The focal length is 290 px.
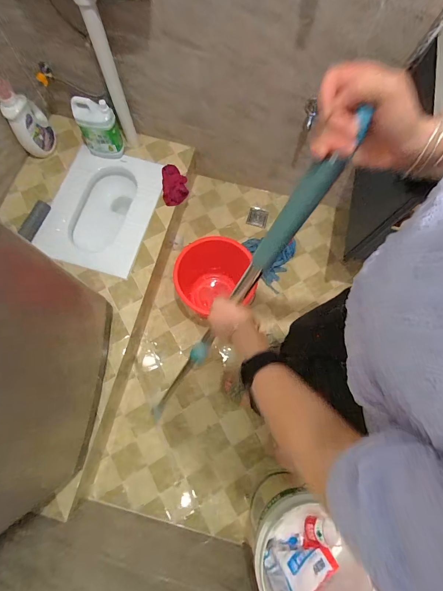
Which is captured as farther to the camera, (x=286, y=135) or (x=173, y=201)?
(x=173, y=201)

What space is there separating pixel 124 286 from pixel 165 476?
720mm

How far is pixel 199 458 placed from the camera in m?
1.093

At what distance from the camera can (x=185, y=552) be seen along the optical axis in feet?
2.939

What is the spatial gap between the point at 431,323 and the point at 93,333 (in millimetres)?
1077

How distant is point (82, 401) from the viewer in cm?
100.7

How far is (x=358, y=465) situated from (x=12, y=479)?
3.524 feet

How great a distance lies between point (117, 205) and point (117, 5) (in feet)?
2.349

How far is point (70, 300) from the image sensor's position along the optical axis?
1008 mm

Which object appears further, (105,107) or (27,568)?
(105,107)

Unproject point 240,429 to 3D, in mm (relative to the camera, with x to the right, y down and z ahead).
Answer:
(75, 524, 1126)

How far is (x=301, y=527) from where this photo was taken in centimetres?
87.8

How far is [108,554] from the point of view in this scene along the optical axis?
807 mm

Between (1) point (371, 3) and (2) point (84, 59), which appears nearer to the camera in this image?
(1) point (371, 3)

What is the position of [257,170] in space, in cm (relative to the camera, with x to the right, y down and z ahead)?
(15.9, -54.9, 124.7)

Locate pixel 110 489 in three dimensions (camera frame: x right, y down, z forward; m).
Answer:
(-0.404, 0.701, 1.041)

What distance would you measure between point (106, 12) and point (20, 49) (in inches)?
19.97

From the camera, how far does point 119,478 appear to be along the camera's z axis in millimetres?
1054

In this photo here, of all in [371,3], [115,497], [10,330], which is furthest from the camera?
[115,497]

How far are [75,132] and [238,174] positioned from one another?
30.83 inches

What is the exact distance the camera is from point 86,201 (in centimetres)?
125.9

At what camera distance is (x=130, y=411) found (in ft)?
3.653

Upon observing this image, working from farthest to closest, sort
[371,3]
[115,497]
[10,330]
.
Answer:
1. [115,497]
2. [10,330]
3. [371,3]
